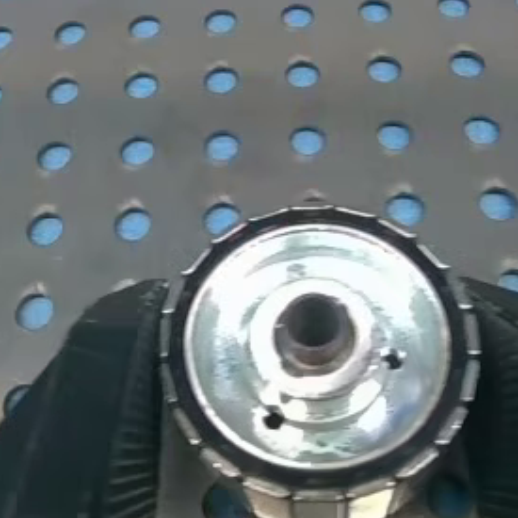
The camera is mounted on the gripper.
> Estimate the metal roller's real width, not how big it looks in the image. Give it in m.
~0.04 m
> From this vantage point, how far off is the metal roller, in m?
~0.09 m
